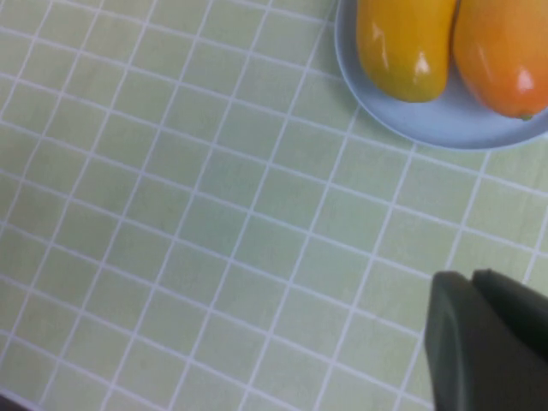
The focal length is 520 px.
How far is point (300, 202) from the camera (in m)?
0.394
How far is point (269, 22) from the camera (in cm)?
42.4
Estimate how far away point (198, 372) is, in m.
0.388
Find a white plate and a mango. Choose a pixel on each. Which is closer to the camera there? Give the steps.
White plate: pixel (454, 122), depth ≈ 37.4 cm
Mango: pixel (402, 34), depth ≈ 33.6 cm
Depths: 33.6 < 37.4
Closer to the camera: mango
